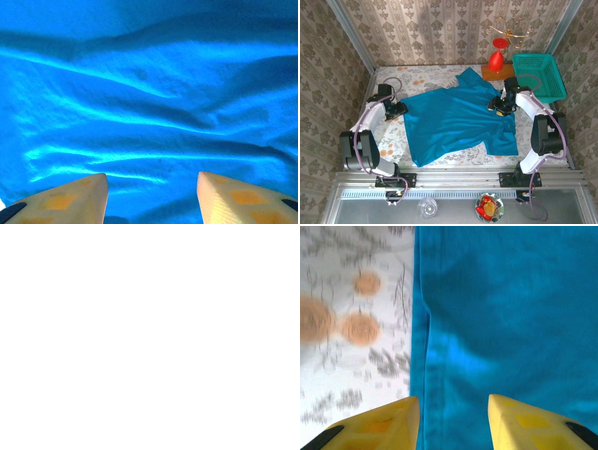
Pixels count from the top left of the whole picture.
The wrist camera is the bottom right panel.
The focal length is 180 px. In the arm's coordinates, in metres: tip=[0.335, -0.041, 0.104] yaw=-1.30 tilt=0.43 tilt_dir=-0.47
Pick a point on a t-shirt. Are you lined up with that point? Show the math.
T-shirt: at (425, 366)
Spot straight below the gripper: (426, 363)
Offset right in the picture: about -0.001 m
Offset up in the picture: about -0.004 m
Picture right, in the arm's axes = (cos(yaw), sin(yaw)) = (cos(-1.30), sin(-1.30)) = (0.267, -0.964)
Picture up, in the arm's axes = (-sin(yaw), cos(yaw)) = (0.964, 0.267)
Move = offset right * picture right + offset up * picture up = -0.001 * (0.267, -0.964) + (-0.004) * (0.964, 0.267) = (-0.004, 0.000) m
New position = tip + move = (0.335, -0.041) + (-0.004, 0.000) = (0.331, -0.041) m
Length of the move = sqrt((-0.004)^2 + 0.000^2) = 0.004 m
Lined up (within 0.02 m)? 0.004 < 0.02, so yes
